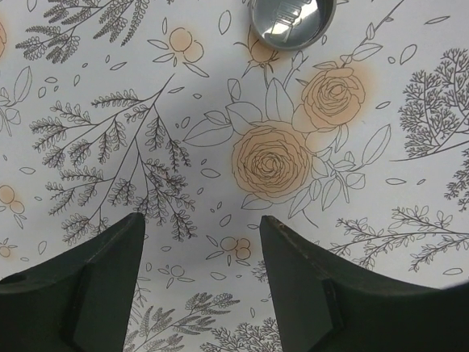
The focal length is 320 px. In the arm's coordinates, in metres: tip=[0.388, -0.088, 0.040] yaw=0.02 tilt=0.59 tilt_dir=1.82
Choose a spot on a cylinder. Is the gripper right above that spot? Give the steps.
Cylinder: pixel (291, 14)
Spot straight below the gripper: (208, 204)
Error right in the picture ≈ 0.035 m
Error up in the picture ≈ 0.089 m
Picture right, in the arm's axes = (cos(yaw), sin(yaw)) = (cos(0.02), sin(0.02)) = (1.000, 0.020)
Picture up, in the arm's axes = (-sin(yaw), cos(yaw)) = (-0.020, 1.000)
Move = error right * picture right + error up * picture up = 0.035 * (1.000, 0.020) + 0.089 * (-0.020, 1.000) = (0.033, 0.090) m
Target = tip + move = (0.388, -0.088) + (0.033, 0.090) = (0.421, 0.002) m
Length of the move = sqrt(0.033^2 + 0.090^2) = 0.096 m
Lined up (within 0.02 m)? 0.096 >= 0.02, so no
